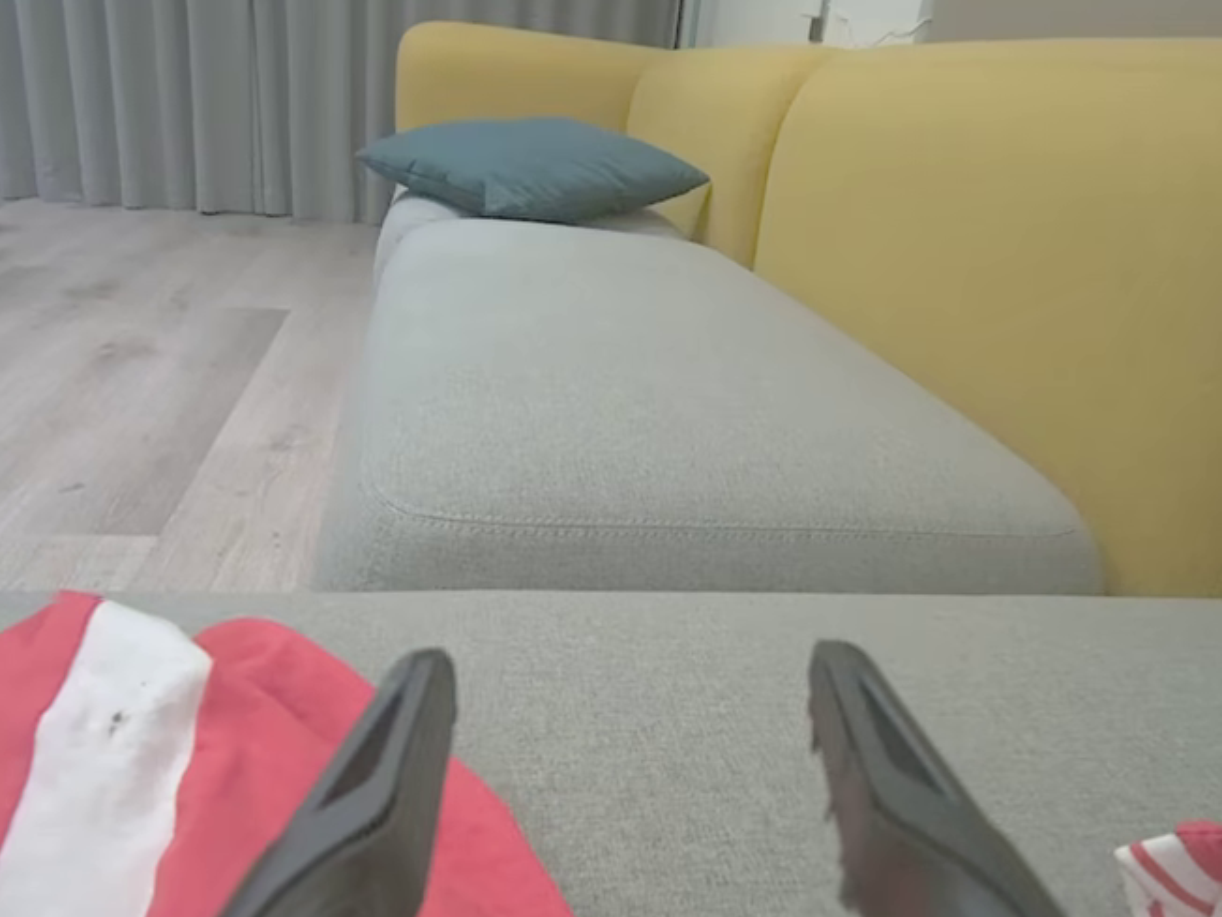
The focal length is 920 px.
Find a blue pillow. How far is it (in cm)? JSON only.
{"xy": [505, 167], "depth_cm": 152.6}
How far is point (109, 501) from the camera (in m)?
1.24
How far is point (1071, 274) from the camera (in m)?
0.78
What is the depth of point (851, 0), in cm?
192.5
